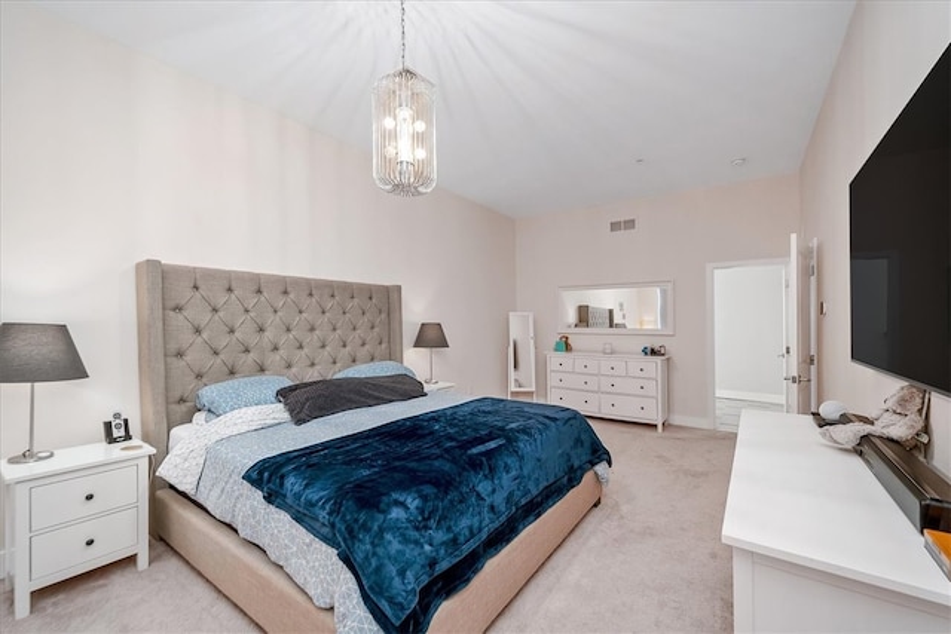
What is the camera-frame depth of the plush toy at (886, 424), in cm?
131.5
